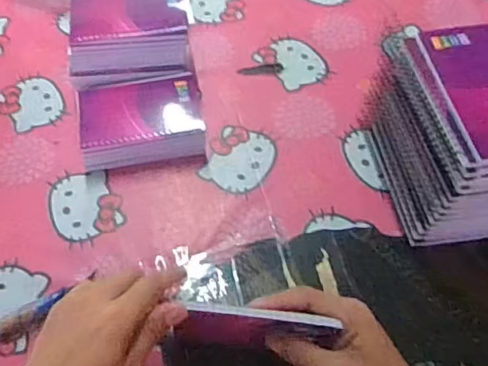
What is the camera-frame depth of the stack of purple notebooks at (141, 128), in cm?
58.9
